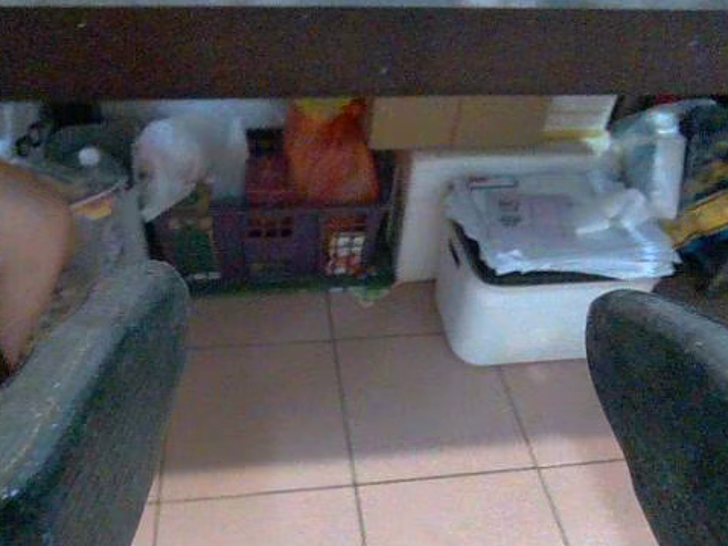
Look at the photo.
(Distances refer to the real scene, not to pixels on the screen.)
Point (437, 150) from point (293, 191), distance? Round it.

10 inches

Point (341, 447) from the dark crate at (290, 226), distance? Round it.

15 inches

Point (212, 41) from point (31, 359), distance? Round it.

15 inches

Point (483, 136) from point (504, 0), distance? Round it.

26 inches

How much deeper does the dark crate at (290, 226) sit in the image than point (504, 0)? Round it.

28 inches

What depth would a depth sensor at the camera report for point (212, 41)? Round it.

16 inches

For this image, determine the depth of point (31, 359). Round it.

3 inches

So how far away from us is point (437, 150) in this picture? Round it.

41 inches

